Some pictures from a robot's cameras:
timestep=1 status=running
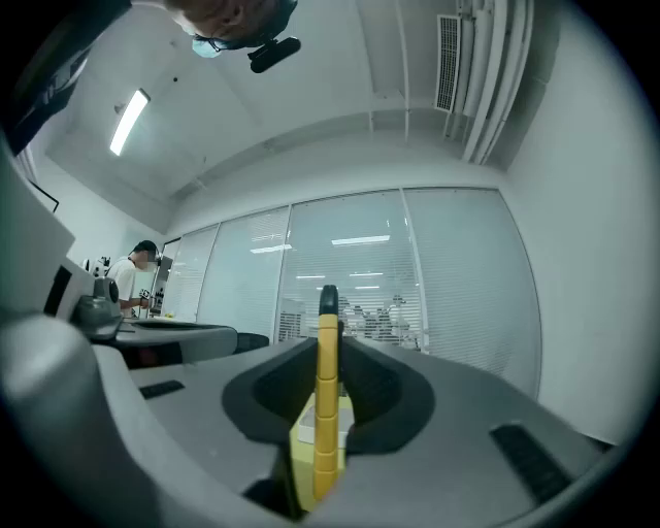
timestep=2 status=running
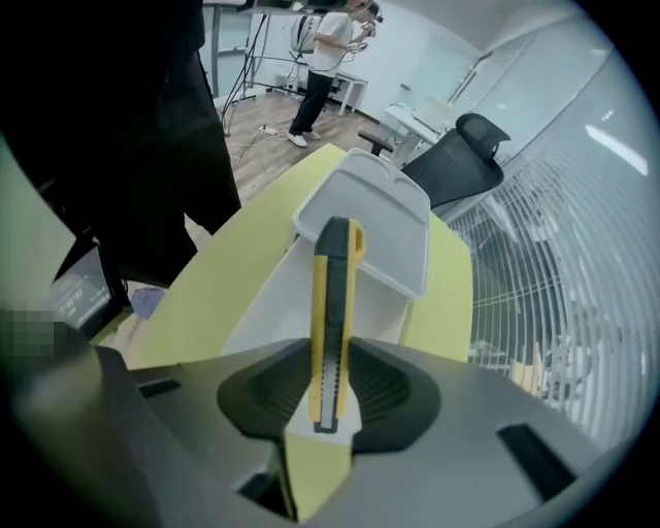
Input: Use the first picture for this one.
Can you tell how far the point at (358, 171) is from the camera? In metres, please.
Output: In camera coordinates, the point at (358, 171) has a depth of 1.44 metres.
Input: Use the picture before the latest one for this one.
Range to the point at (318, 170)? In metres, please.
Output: The depth at the point at (318, 170) is 1.60 metres.
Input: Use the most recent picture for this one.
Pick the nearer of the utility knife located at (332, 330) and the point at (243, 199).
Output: Looking at the utility knife located at (332, 330) and the point at (243, 199), what sits nearer the lens is the utility knife located at (332, 330).
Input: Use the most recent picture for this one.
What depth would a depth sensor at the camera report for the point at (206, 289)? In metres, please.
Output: In camera coordinates, the point at (206, 289) has a depth of 0.19 metres.
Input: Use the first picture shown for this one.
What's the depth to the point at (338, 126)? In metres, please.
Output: The depth of the point at (338, 126) is 1.66 metres.
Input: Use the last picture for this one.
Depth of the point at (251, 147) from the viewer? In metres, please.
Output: The point at (251, 147) appears at a camera distance of 1.36 metres.
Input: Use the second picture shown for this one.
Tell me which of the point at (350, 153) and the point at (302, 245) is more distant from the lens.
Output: Of the point at (350, 153) and the point at (302, 245), the one sitting further away is the point at (350, 153).
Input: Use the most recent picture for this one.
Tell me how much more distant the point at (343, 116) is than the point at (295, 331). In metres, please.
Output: The depth of the point at (343, 116) exceeds that of the point at (295, 331) by 2.04 metres.
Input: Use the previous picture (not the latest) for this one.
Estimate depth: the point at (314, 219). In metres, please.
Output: From the lens, the point at (314, 219) is about 1.38 metres away.
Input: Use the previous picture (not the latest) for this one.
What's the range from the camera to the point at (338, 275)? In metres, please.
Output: Along the camera's viewing axis, the point at (338, 275) is 1.14 metres out.
